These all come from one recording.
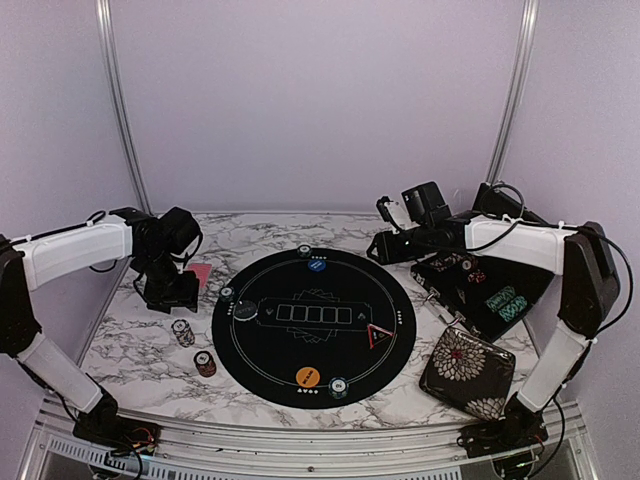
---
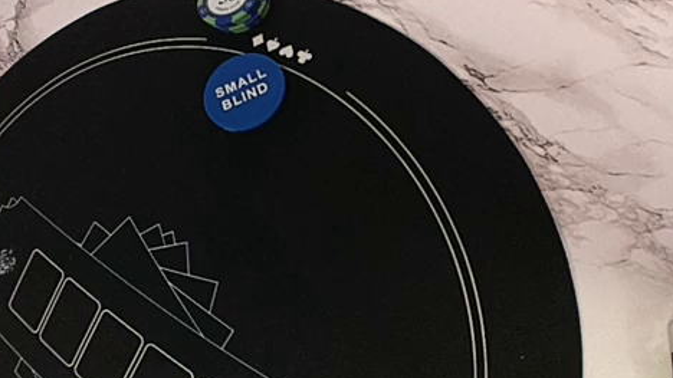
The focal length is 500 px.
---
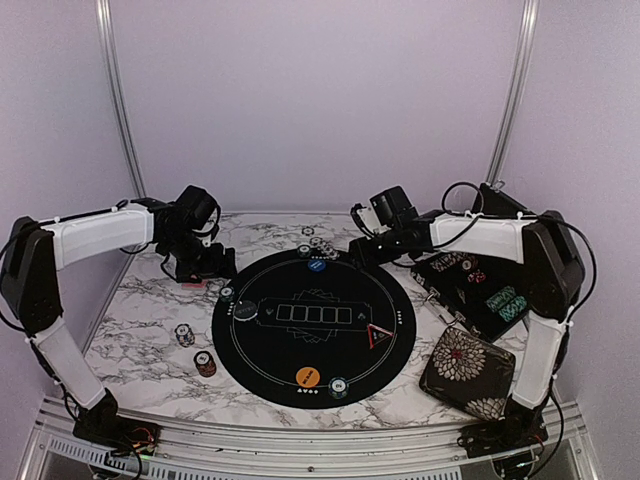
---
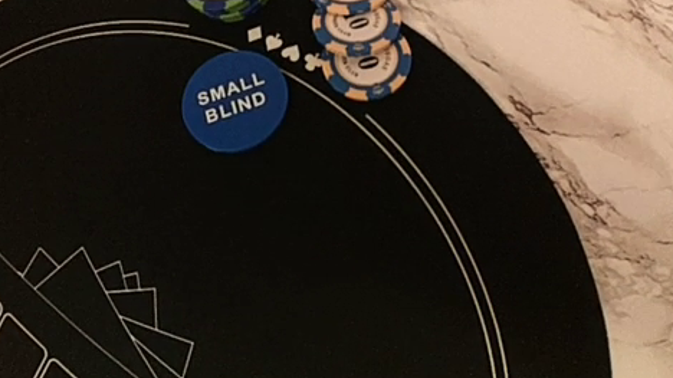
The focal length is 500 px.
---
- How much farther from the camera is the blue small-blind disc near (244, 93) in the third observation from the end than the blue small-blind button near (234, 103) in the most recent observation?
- 5.9 cm.
